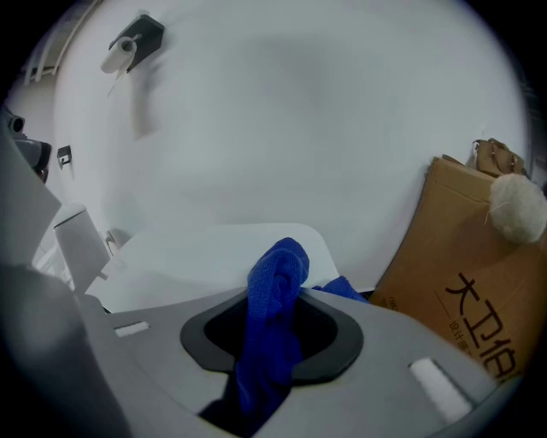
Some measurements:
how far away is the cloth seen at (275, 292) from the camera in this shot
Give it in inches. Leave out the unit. 3.3
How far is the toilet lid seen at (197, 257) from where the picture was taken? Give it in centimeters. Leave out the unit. 16.8
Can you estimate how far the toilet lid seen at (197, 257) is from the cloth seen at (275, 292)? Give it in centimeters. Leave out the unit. 14.0
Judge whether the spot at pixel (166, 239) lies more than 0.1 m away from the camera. yep
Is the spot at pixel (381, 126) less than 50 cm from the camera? yep
